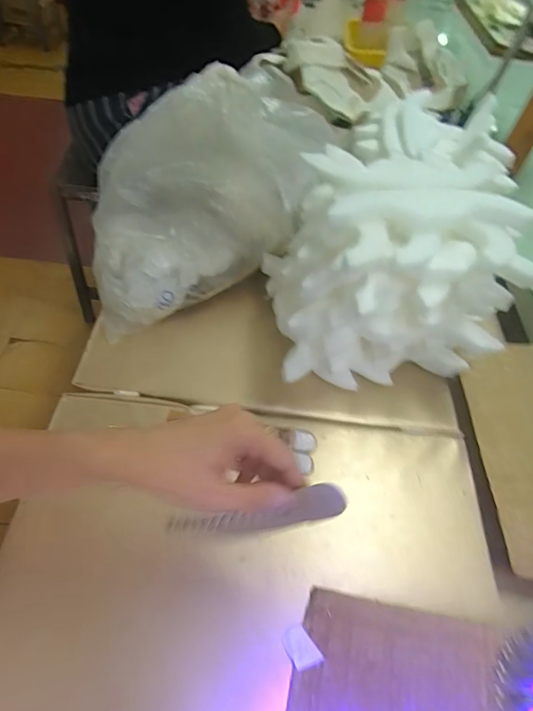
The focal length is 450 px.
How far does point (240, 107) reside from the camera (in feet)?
1.514

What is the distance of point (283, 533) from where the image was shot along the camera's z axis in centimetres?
40.4

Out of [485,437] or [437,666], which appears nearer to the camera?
[437,666]

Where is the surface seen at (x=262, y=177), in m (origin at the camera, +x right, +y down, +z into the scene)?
(-0.007, -0.198, 0.519)

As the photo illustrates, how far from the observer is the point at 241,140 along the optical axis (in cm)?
48.7

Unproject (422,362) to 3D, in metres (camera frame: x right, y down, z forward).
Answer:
(0.178, 0.010, 0.539)

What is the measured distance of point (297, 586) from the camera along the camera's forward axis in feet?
1.240

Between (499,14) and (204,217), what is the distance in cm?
117.2

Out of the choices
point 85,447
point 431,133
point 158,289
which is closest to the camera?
point 85,447

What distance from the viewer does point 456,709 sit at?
304 mm

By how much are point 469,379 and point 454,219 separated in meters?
0.181

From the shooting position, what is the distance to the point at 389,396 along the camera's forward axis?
1.742 ft

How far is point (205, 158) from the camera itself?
1.620 feet

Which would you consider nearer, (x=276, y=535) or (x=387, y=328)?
(x=276, y=535)

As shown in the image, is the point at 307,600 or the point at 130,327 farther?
the point at 130,327

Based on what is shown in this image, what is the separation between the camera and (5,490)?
325mm

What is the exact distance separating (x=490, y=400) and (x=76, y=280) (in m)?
1.392

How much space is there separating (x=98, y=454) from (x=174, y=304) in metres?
0.283

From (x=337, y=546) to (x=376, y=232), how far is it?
0.974 ft

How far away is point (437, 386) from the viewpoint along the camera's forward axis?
0.545m

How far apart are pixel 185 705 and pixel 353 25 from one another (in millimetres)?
1415

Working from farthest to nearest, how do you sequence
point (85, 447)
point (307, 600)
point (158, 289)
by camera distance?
point (158, 289)
point (307, 600)
point (85, 447)

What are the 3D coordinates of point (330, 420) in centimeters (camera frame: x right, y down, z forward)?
(6.9, 7.3, 50.2)
